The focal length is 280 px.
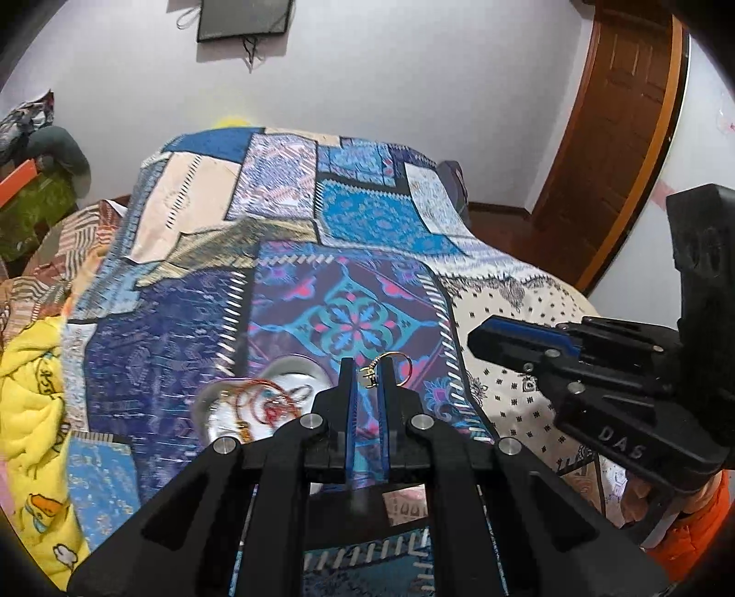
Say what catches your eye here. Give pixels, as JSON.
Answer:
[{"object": "gold earring", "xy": [370, 370]}]

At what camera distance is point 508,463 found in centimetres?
5.9

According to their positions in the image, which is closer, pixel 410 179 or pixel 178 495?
pixel 178 495

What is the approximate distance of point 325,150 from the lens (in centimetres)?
62.3

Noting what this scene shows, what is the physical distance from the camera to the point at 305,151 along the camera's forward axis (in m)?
0.594

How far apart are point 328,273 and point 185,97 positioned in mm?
1314

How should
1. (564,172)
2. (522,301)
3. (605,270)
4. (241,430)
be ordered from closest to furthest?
(241,430) → (522,301) → (605,270) → (564,172)

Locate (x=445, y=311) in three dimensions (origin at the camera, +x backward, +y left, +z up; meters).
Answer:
(-0.283, -0.079, -0.016)

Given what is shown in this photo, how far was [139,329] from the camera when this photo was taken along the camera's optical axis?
0.678 ft

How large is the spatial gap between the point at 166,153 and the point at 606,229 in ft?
6.843

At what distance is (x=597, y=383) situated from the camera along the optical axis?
0.263 feet

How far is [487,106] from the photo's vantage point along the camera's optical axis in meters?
1.289

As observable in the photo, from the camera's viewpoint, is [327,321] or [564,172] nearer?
[327,321]

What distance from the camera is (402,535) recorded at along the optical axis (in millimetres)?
137

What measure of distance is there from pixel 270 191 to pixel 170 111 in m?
1.040

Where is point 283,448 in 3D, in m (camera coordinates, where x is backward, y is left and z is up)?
(-0.065, 0.023, -0.041)

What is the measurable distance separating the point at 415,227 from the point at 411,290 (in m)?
0.296

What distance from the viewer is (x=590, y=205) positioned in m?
1.350
